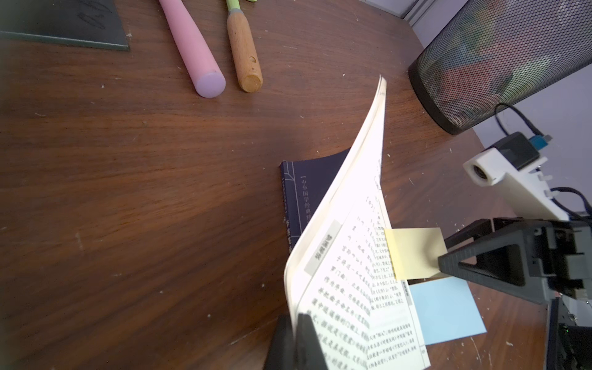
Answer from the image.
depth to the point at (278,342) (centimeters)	7.3
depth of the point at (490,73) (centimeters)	35.0
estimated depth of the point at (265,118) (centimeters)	20.7
